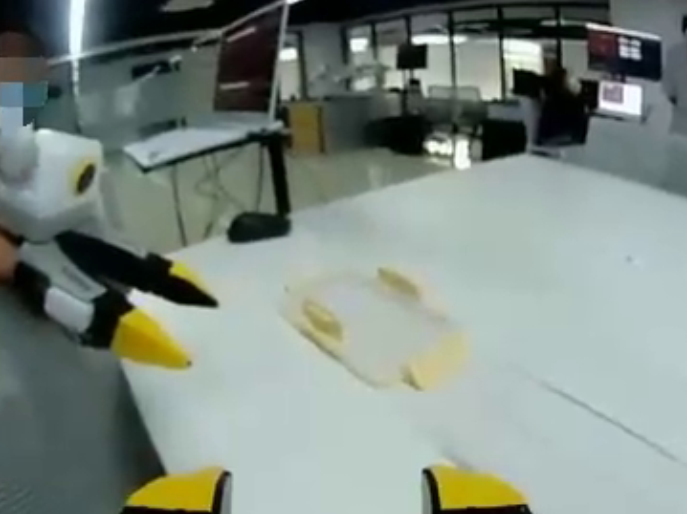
1. I'd like the distance from the camera to pixel (316, 190).
A) 17.0 feet
B) 11.9 feet
B
2. From where this photo was taken, how far away is pixel (410, 375)?
A) 1.8 feet
B) 1.0 feet
B
3. From this vantage point, how far off is pixel (276, 20)?
A) 1.4 feet
B) 2.1 feet
B
4. Pixel (310, 188) or pixel (398, 10), which one's closer?
A) pixel (310, 188)
B) pixel (398, 10)
A
5. Depth order question: does pixel (366, 247) come after pixel (320, 27) going away from the camera?
A) Yes
B) No
B
6. What's the distance between pixel (320, 27) and pixel (366, 247)?
A) 40.9 feet
B) 18.1 feet
C) 27.2 feet
D) 12.1 feet
B
7. what is distance between pixel (276, 20) and pixel (410, 375)
A) 4.3 feet
B) 2.1 feet
B
